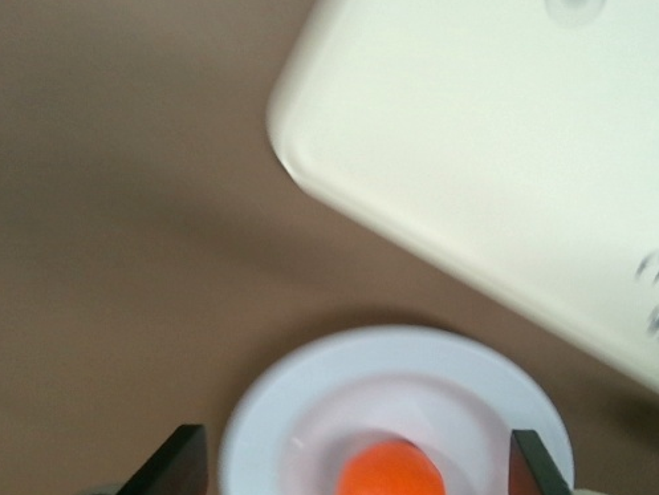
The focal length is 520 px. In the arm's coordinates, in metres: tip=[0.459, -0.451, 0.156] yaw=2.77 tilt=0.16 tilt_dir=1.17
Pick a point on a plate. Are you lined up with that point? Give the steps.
Plate: pixel (427, 386)
Where the gripper would land: (375, 299)
Gap right in the picture ≈ 0.032 m
Gap up in the picture ≈ -0.056 m
Picture right, in the arm's axes = (cos(yaw), sin(yaw)) = (cos(2.77), sin(2.77)) = (-0.932, 0.363)
Picture up, in the arm's axes = (-sin(yaw), cos(yaw)) = (-0.363, -0.932)
Move = gap right × picture right + gap up × picture up = 0.032 × (-0.932, 0.363) + (-0.056) × (-0.363, -0.932) = (-0.009, 0.064) m
Target = tip + move = (0.459, -0.451) + (-0.009, 0.064) = (0.450, -0.387) m
Distance to move = √((-0.009)² + 0.064²) = 0.065 m
Lined up (within 0.02 m)? 0.065 ≥ 0.02, so no
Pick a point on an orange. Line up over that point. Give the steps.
Orange: pixel (391, 493)
Where the gripper would land: (375, 299)
Gap right in the picture ≈ 0.008 m
Gap up in the picture ≈ -0.105 m
Picture right, in the arm's axes = (cos(yaw), sin(yaw)) = (cos(2.77), sin(2.77)) = (-0.932, 0.363)
Picture up, in the arm's axes = (-sin(yaw), cos(yaw)) = (-0.363, -0.932)
Move = gap right × picture right + gap up × picture up = 0.008 × (-0.932, 0.363) + (-0.105) × (-0.363, -0.932) = (0.031, 0.101) m
Target = tip + move = (0.459, -0.451) + (0.031, 0.101) = (0.490, -0.350) m
Distance to move = √(0.031² + 0.101²) = 0.106 m
Lined up before the move (within 0.02 m)? 0.106 ≥ 0.02, so no
